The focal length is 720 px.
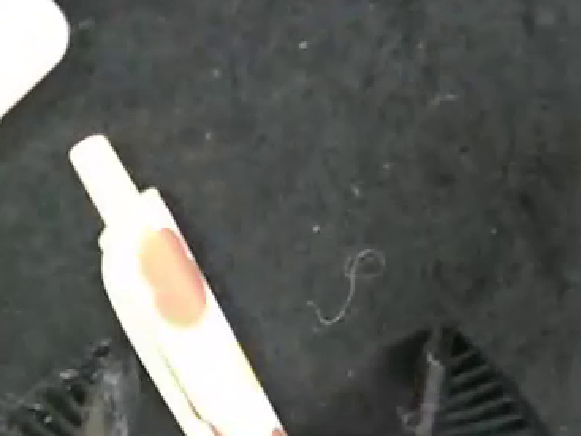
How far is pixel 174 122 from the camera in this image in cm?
10.6

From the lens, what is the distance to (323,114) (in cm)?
11.0

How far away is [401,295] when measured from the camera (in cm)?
12.3

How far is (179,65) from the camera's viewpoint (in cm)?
10.3

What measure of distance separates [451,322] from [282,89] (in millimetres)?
50

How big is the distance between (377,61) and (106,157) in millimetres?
42

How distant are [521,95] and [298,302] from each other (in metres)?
0.046

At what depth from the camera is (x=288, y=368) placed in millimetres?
125

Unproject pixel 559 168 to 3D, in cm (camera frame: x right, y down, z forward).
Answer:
(4.2, -0.7, 11.9)

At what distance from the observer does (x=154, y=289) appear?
112mm

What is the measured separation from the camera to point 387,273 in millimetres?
121

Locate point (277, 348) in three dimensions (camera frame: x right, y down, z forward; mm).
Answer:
(-2, 22, 123)

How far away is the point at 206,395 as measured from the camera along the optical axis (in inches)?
4.76

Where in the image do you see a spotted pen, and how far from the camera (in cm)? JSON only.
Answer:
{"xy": [212, 393], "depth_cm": 12.1}
